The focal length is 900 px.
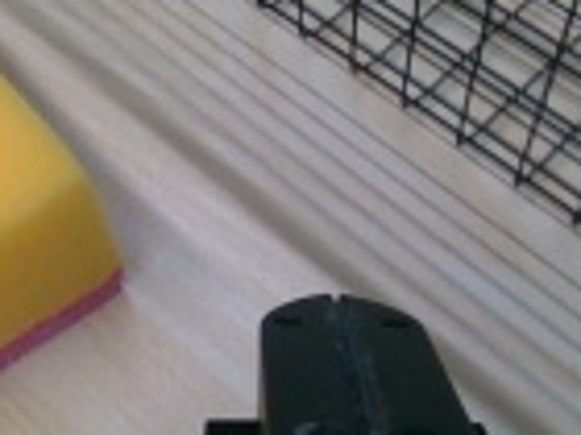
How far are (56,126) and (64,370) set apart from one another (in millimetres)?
53

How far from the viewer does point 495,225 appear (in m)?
0.16

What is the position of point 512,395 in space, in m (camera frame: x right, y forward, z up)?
(0.035, 0.143, -0.028)

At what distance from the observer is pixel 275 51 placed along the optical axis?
186mm

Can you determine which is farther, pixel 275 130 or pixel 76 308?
pixel 275 130

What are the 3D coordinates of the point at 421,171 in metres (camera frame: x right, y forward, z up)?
(0.024, 0.168, 0.008)

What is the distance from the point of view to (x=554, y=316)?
5.93 inches

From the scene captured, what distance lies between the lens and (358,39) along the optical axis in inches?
7.39

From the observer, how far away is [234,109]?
17.8 cm

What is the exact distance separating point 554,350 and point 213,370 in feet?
0.18

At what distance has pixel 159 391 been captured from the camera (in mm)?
144

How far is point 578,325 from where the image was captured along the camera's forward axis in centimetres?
15.0

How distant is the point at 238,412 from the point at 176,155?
5.4cm

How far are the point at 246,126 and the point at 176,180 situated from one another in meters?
0.02

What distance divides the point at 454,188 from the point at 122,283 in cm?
6.2

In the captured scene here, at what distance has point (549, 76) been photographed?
0.17 m

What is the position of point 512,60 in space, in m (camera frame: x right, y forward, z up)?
(0.043, 0.183, 0.030)

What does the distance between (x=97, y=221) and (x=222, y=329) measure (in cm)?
2.8

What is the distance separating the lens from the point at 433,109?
0.18 metres

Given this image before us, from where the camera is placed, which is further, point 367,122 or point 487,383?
point 367,122
